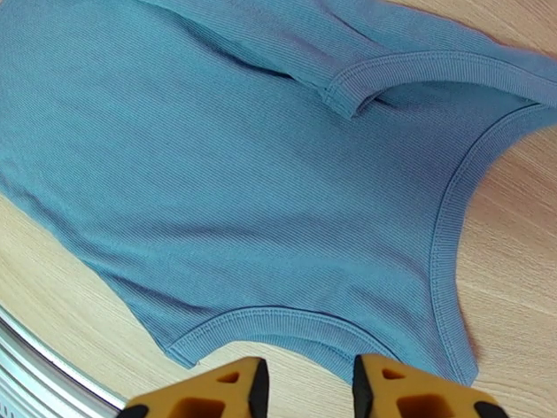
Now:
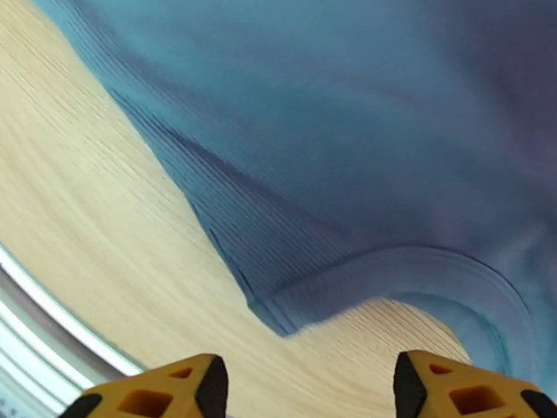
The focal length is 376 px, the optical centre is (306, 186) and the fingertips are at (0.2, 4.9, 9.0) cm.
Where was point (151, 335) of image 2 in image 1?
[135, 383]
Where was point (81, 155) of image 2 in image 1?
[76, 293]
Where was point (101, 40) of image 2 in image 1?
[71, 238]
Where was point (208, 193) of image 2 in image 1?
[135, 302]
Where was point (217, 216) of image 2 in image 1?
[140, 312]
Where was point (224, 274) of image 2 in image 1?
[154, 340]
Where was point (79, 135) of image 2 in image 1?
[72, 283]
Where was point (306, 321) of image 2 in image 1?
[197, 358]
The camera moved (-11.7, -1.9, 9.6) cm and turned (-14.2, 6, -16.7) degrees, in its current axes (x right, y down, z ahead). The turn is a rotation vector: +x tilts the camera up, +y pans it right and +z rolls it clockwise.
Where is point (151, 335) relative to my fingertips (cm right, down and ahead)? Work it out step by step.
Match in image 1: (135, 383)
Lens distortion: too large to triangulate
Estimated depth: about 14.2 cm
Right of the camera: about -6.7 cm
Down from the camera: about 6.4 cm
Offset = (right, down, depth) - fingertips = (-6.7, 6.4, 14.2) - (0.2, 4.9, 9.0) = (-6.9, 1.5, 5.2) cm
Between the fingers? no
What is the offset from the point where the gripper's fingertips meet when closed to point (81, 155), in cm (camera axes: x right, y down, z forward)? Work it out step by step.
Match in image 1: (76, 293)
Lens distortion: too large to triangulate
Estimated depth: about 11.9 cm
Right of the camera: about -8.4 cm
Down from the camera: about -1.2 cm
Offset = (right, down, depth) - fingertips = (-8.4, -1.2, 11.9) - (0.2, 4.9, 9.0) = (-8.6, -6.1, 2.9) cm
Between the fingers? no
